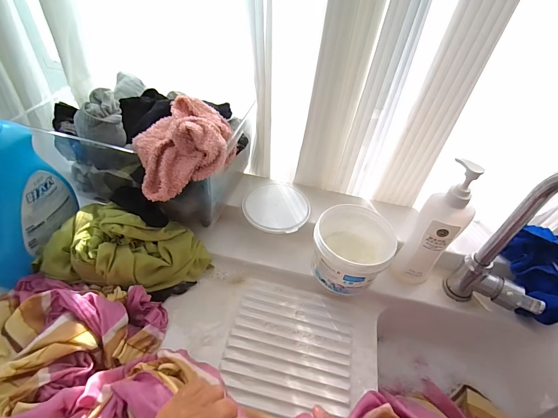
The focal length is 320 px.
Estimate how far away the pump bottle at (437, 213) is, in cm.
50.3
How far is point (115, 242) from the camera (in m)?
0.445
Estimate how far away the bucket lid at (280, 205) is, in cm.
61.4
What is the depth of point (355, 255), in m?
0.497
